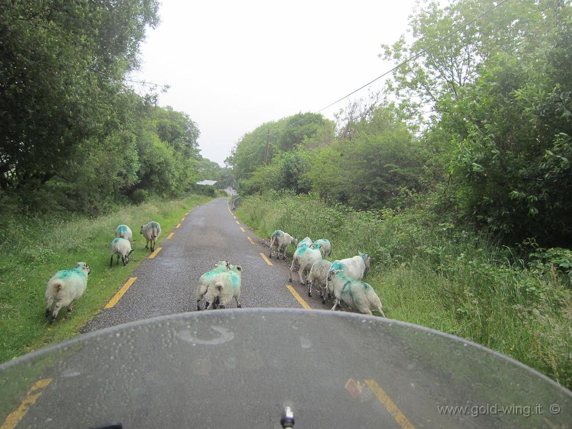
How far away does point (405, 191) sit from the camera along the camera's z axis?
554 inches

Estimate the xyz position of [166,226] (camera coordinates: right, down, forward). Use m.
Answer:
(-6.35, 0.62, 16.89)

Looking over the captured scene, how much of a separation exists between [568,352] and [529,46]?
7.90 metres

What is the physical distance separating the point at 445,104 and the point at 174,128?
4195 centimetres

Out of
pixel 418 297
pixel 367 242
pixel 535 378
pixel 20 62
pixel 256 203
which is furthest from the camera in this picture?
pixel 256 203

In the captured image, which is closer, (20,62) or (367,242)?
(20,62)

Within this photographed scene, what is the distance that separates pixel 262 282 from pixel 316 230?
4961 mm

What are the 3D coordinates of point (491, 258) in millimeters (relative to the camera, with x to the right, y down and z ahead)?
(3931, 850, 6082)

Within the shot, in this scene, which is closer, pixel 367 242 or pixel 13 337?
pixel 13 337

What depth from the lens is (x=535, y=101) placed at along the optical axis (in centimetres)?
570

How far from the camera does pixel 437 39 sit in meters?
16.8

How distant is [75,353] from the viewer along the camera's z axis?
1.39 metres

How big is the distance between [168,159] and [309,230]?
2306cm

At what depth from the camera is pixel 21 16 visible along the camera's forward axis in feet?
21.3

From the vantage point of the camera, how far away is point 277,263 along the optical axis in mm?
9844

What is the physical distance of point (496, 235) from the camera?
6.95 m

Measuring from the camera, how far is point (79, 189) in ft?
57.1

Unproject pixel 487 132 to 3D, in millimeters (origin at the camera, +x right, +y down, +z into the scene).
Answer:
(4352, -1771, 6848)

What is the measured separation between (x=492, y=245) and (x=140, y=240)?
11.1 m

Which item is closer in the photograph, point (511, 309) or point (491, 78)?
point (511, 309)

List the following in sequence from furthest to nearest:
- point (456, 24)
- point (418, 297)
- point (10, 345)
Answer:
point (456, 24) → point (418, 297) → point (10, 345)

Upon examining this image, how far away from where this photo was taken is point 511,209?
21.2 feet

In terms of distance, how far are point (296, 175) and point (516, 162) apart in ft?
66.7
